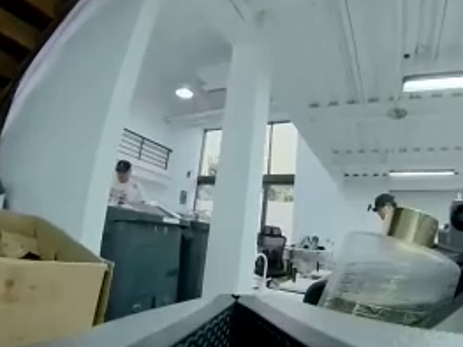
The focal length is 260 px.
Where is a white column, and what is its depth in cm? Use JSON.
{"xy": [231, 252], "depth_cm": 153.0}
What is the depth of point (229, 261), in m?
1.522
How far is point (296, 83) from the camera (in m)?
2.850
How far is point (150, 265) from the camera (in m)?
1.298
